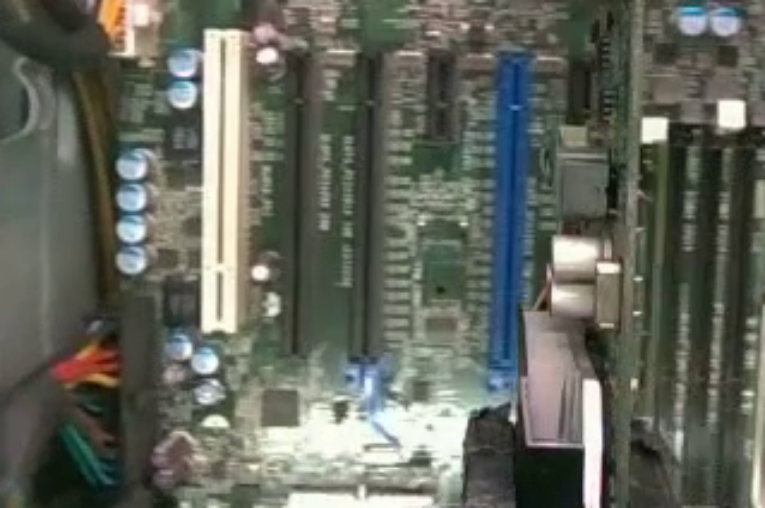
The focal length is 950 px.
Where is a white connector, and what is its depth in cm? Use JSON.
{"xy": [226, 154], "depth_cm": 26.7}
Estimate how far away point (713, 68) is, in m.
0.279
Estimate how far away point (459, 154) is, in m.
0.279
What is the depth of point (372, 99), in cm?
26.8
